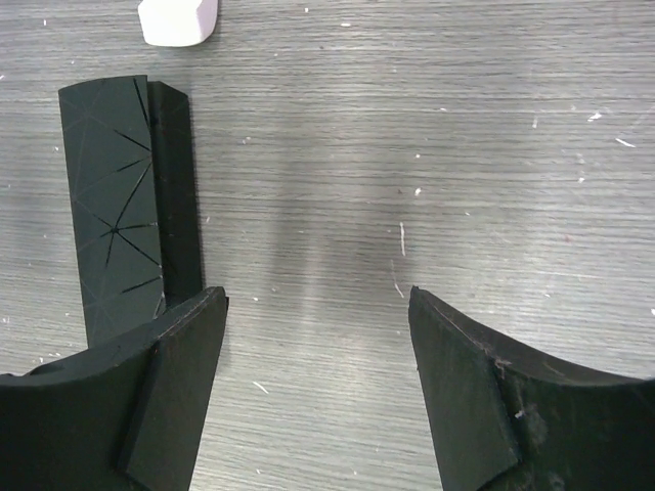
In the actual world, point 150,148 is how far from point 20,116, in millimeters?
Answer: 118
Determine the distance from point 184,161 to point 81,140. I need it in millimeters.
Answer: 48
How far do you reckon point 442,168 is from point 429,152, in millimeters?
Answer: 10
